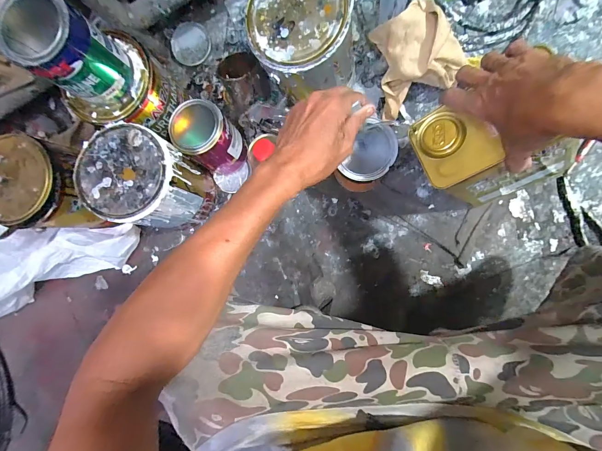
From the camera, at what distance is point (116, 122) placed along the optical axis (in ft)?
1.65

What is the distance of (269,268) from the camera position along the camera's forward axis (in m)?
0.67

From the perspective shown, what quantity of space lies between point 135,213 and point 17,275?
0.983 feet

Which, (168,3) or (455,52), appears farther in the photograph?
(168,3)

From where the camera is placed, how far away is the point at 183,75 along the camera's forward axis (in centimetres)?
71.1

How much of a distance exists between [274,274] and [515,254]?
1.647ft

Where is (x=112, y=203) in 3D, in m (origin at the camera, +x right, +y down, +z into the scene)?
(-0.308, -0.037, 0.486)

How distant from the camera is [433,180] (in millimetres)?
394

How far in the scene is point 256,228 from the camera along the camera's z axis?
0.28 metres

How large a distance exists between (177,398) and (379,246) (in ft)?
1.52

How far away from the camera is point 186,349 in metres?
0.26

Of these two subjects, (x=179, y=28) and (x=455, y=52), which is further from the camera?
(x=179, y=28)

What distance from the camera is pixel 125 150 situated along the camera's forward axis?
1.613 feet

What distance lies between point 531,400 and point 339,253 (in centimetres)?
40.0

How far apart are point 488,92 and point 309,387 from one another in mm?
350

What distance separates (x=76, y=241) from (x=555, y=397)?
844 mm

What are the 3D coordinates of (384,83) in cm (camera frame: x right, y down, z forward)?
(16.3, -27.7, 58.1)

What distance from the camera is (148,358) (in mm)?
239

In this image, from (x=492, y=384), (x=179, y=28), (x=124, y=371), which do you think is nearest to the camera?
(x=124, y=371)

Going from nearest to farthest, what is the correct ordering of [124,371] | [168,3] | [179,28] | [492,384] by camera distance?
1. [124,371]
2. [492,384]
3. [168,3]
4. [179,28]

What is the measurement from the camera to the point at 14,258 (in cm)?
61.0

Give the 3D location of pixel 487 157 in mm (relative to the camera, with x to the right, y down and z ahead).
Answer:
(226, -82, 360)
